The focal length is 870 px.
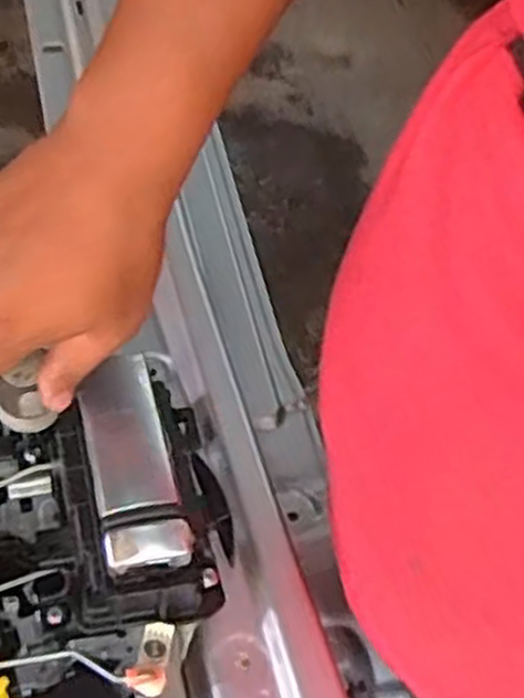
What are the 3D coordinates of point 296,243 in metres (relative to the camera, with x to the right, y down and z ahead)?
(0.064, -0.218, 1.816)

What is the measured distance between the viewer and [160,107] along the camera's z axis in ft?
1.219

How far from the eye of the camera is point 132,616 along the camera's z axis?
0.441 meters

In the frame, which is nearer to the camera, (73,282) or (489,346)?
(489,346)

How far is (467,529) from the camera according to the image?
0.307 m

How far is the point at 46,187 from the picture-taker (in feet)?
1.258

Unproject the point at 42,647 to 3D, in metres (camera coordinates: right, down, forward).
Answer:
(-0.122, 0.165, 0.473)

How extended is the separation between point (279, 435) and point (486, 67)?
15.39 inches

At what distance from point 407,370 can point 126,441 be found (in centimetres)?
20.4

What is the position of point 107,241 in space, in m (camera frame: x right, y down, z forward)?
(-0.069, -0.048, 0.380)

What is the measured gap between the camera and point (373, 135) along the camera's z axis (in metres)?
1.853

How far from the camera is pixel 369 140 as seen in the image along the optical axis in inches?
72.86

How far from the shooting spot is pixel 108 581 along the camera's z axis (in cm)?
43.1

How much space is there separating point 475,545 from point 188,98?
212mm

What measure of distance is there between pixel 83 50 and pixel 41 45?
4.0 centimetres

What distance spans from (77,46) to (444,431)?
63.2 cm

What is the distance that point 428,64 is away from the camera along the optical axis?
6.263 feet

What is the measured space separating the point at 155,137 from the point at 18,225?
0.074 m

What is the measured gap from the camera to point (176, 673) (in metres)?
0.471
